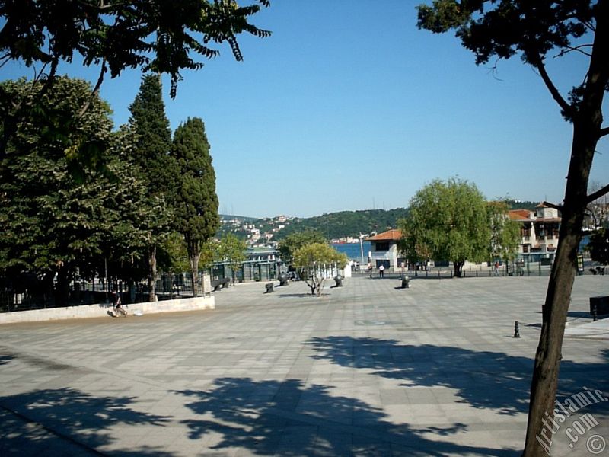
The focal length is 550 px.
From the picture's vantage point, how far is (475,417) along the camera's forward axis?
938cm

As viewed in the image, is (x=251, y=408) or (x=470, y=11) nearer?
(x=470, y=11)

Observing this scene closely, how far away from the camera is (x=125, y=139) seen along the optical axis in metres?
29.3

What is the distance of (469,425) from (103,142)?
701 cm

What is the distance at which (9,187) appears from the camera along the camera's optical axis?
26.1m

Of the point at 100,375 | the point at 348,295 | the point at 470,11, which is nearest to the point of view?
the point at 470,11

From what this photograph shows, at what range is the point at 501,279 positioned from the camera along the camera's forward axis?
1874 inches

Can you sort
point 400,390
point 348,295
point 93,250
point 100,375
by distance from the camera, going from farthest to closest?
point 348,295 > point 93,250 > point 100,375 > point 400,390

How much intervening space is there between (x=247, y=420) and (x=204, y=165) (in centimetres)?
2672

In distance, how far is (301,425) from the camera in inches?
367

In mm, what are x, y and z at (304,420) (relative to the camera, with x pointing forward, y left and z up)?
(9594, 7, -3333)

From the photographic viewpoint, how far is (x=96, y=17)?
7359 millimetres

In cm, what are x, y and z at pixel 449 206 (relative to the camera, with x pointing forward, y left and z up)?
(5162, -1353, 202)

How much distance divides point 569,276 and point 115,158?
25.6m

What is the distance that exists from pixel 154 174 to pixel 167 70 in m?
26.1

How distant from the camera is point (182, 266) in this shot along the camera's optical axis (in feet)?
138

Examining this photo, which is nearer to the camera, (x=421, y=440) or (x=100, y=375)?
(x=421, y=440)

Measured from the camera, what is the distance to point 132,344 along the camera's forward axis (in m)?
19.1

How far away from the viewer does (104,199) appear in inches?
1056

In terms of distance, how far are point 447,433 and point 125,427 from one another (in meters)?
5.43

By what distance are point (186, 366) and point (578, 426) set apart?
385 inches

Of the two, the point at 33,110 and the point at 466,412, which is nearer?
the point at 33,110

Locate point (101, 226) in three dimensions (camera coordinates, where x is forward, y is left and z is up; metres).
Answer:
(25.98, 9.53, 0.09)
